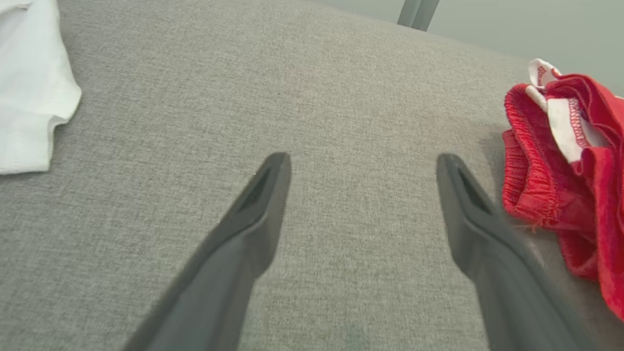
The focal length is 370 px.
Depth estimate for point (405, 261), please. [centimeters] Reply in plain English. In camera coordinates, point (405, 261) has a depth of 17.9 cm.
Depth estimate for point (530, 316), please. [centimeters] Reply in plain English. In camera coordinates, point (530, 316) has a depth of 6.1 cm.
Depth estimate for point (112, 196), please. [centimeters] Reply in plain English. In camera coordinates, point (112, 196) has a depth of 17.6 cm.
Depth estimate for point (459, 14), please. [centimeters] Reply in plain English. In camera coordinates, point (459, 14) has a depth of 69.1 cm.
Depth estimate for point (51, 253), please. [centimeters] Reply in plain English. In camera coordinates, point (51, 253) has a depth of 15.6 cm.
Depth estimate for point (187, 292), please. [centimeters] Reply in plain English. In camera coordinates, point (187, 292) has a depth of 6.8 cm.
